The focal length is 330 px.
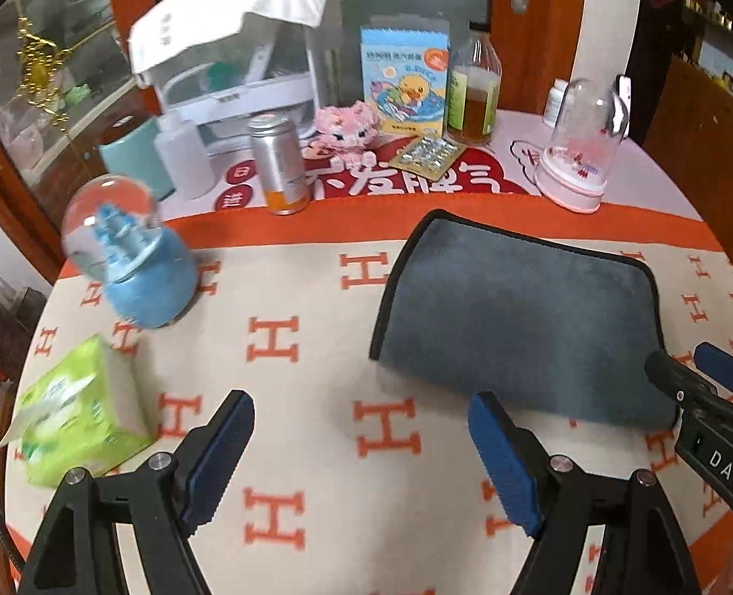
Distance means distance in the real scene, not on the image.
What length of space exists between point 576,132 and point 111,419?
0.54 meters

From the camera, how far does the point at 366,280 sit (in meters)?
0.30

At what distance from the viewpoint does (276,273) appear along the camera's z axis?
12.35 inches

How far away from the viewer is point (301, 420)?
23.2cm

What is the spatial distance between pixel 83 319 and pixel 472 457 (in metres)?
0.44

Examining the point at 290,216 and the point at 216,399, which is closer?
the point at 216,399

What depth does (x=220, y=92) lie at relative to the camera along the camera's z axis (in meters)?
0.37

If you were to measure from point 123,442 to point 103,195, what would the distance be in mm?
205

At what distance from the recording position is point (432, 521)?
0.18 m

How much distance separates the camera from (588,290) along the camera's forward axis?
276 millimetres

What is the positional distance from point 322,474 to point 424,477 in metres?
0.07

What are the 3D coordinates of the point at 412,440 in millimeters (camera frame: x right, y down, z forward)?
(34, 103, 220)

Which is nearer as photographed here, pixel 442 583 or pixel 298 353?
pixel 442 583

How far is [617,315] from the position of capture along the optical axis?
255mm

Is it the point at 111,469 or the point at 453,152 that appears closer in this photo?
the point at 111,469

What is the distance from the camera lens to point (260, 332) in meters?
0.28

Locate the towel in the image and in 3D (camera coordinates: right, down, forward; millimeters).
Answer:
(513, 322), at (126, 20, 261)

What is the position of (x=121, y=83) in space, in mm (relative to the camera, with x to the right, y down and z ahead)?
(-1366, -1237, 1161)
